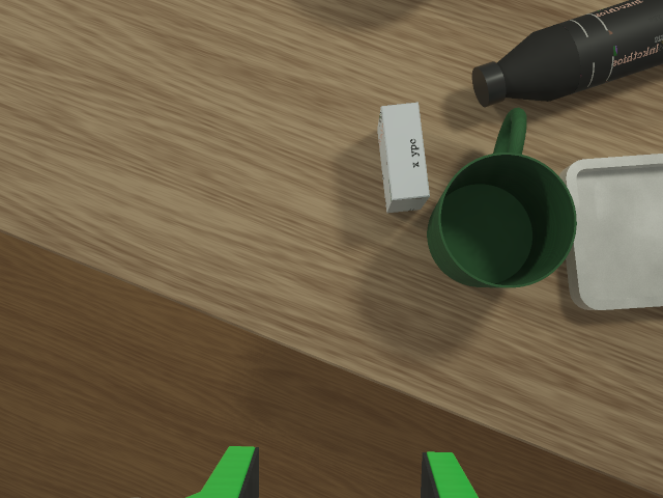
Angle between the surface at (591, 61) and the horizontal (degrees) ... 34°
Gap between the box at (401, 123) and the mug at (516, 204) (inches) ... 0.3 inches
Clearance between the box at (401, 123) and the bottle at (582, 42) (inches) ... 2.1 inches
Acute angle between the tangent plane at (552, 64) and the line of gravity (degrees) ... 61°
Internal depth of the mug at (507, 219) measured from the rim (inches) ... 2.7 inches
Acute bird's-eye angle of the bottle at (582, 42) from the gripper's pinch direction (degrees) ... 20°
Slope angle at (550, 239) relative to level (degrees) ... 87°
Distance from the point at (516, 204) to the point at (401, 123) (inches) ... 4.4 inches
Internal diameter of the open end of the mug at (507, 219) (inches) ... 3.3 inches
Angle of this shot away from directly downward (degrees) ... 6°
